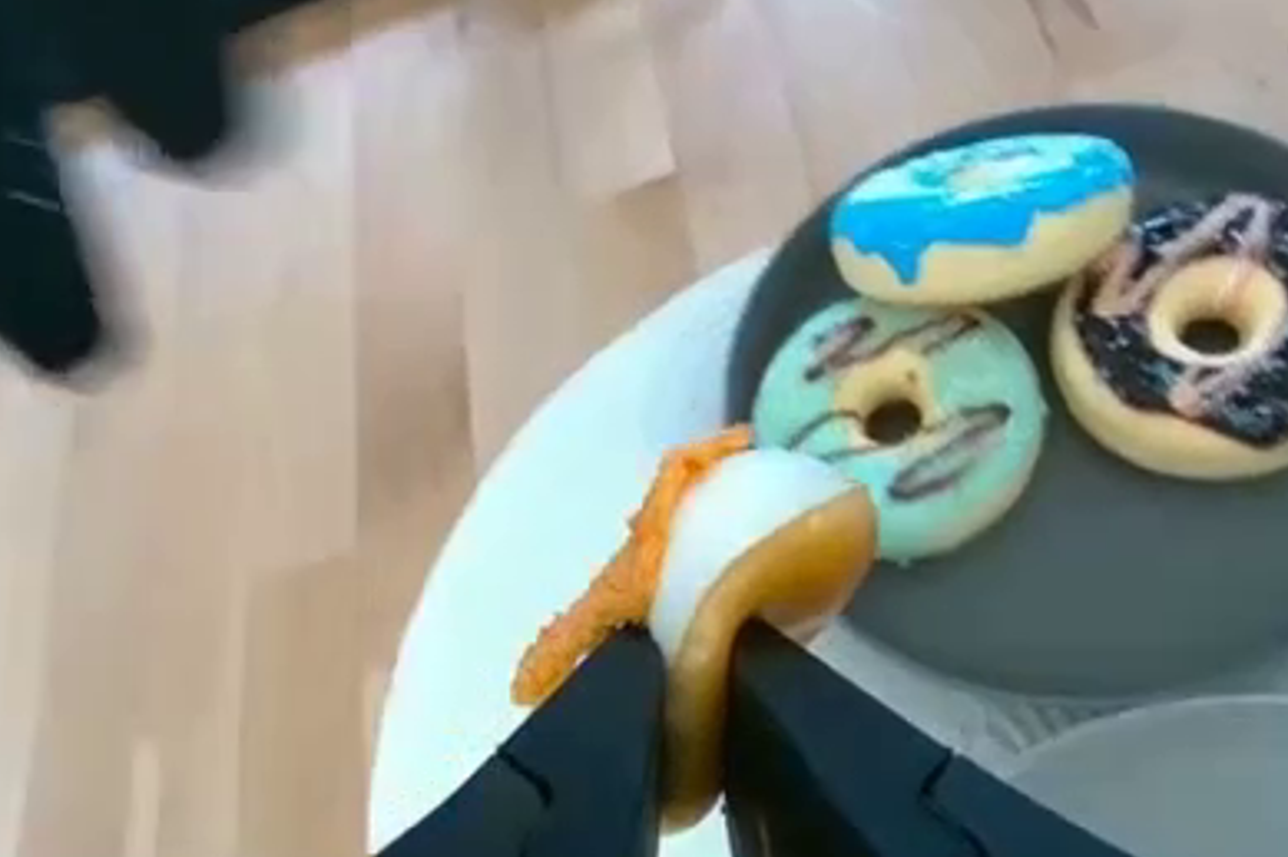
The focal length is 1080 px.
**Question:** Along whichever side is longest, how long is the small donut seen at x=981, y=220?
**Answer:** approximately 7.7 cm

